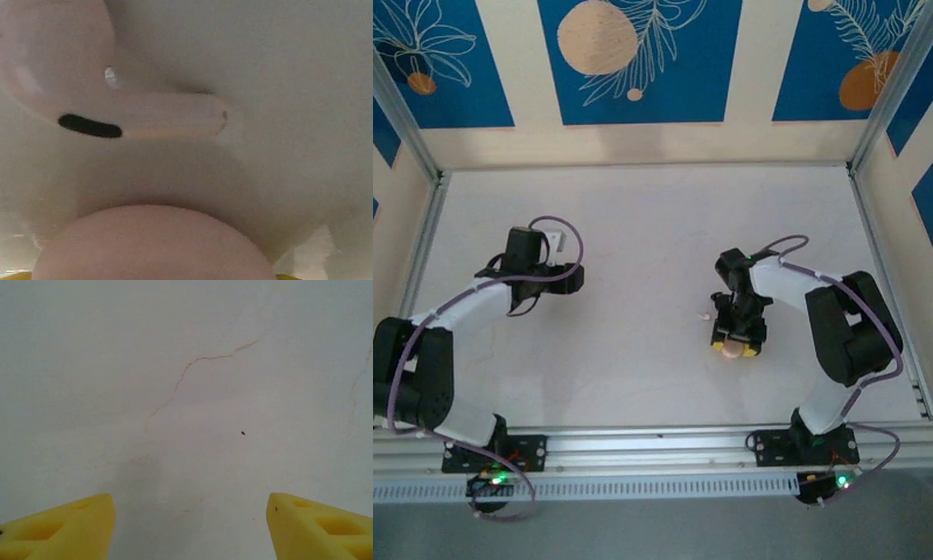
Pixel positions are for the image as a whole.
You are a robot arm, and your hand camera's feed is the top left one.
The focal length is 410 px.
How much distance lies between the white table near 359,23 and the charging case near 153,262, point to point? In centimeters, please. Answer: 5 cm.
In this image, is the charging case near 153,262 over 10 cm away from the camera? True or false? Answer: False.
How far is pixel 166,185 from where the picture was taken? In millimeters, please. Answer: 74 mm.
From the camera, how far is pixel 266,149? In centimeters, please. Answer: 7 cm.
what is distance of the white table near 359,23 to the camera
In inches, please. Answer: 2 in.
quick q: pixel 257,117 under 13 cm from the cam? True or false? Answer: True.
